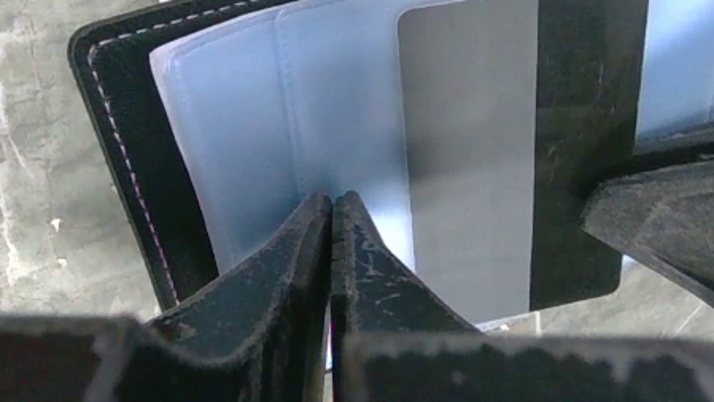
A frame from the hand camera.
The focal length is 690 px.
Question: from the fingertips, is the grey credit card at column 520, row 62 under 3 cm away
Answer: no

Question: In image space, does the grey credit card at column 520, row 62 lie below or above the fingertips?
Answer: above

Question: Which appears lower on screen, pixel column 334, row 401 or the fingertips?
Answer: pixel column 334, row 401

